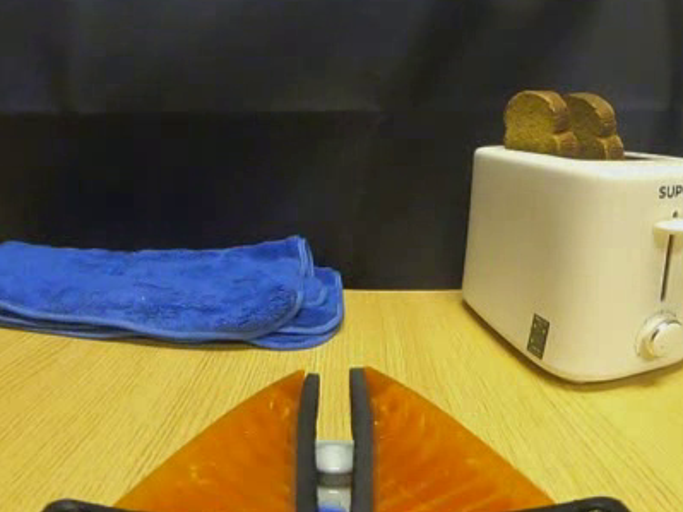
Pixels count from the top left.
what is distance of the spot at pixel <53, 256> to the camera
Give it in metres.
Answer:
0.490 metres
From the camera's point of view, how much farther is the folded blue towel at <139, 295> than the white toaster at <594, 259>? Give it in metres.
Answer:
0.112 metres
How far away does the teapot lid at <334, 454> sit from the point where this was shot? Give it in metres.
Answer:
0.117 metres
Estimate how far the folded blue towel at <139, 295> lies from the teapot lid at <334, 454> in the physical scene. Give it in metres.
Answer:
0.336 metres
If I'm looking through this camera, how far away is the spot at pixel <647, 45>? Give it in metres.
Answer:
0.487 metres
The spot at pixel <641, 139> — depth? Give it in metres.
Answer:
0.516 metres
